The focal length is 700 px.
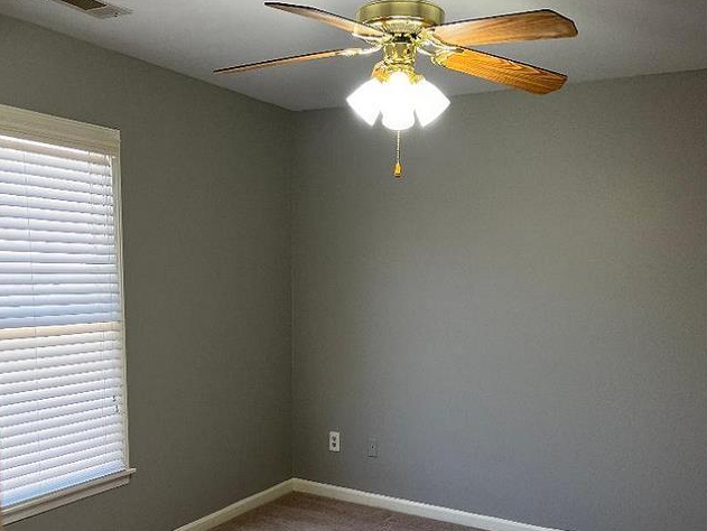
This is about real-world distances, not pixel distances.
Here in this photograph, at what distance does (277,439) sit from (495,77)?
8.82ft

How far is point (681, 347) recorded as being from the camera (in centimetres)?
315

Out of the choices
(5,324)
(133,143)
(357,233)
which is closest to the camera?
(5,324)

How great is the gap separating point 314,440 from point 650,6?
9.44 ft

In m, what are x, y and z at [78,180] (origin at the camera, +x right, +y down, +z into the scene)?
(-1.11, -0.34, 2.84)

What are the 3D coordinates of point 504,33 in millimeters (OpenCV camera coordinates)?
(358, -550, 1665)

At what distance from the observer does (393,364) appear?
3854 millimetres

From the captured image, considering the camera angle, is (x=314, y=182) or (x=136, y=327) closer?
(x=136, y=327)

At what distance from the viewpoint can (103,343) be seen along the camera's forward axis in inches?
118

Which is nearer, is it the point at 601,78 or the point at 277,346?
the point at 601,78

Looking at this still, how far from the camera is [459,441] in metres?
3.69

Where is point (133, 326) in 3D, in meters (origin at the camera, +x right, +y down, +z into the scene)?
(-0.97, 0.27, 3.13)

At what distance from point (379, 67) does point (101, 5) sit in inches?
43.2

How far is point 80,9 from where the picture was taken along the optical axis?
2452 mm

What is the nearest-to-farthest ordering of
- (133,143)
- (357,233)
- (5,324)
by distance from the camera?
1. (5,324)
2. (133,143)
3. (357,233)

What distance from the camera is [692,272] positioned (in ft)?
10.2

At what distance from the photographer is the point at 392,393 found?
386 cm

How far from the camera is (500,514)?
3596 mm

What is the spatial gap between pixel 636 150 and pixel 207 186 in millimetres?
2062

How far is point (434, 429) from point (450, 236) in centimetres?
103

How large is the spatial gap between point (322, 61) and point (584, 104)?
127 cm

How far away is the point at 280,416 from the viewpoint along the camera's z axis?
4107 mm

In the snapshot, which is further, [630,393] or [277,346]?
[277,346]
